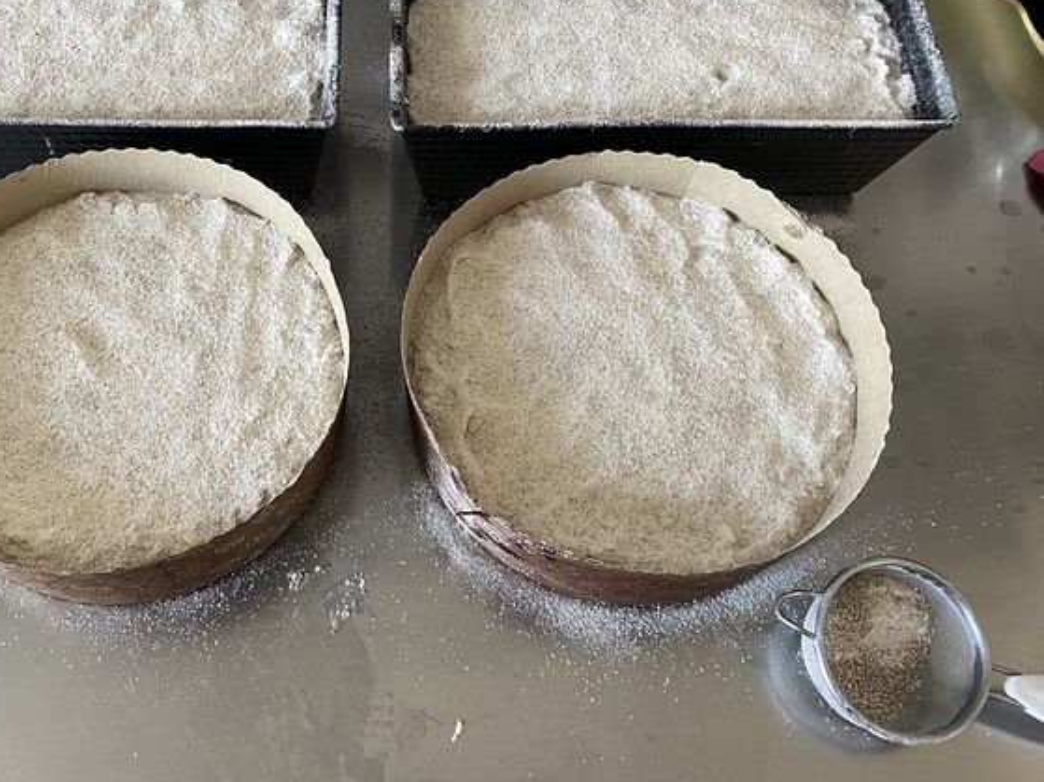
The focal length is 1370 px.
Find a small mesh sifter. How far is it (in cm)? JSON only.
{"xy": [929, 670], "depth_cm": 54.3}
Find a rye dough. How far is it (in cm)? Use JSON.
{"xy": [654, 53], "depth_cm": 63.2}
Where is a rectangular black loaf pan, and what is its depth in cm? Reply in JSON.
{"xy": [47, 139], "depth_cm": 59.8}
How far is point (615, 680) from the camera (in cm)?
55.6
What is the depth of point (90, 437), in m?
0.552
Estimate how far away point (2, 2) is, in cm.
64.9
